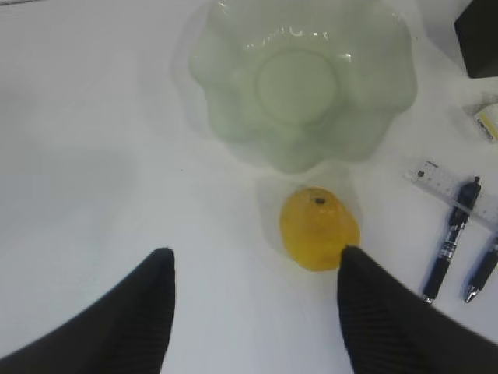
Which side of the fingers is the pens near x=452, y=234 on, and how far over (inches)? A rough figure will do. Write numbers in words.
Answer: eight inches to the right
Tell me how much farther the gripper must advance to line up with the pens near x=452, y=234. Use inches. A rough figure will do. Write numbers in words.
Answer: nine inches
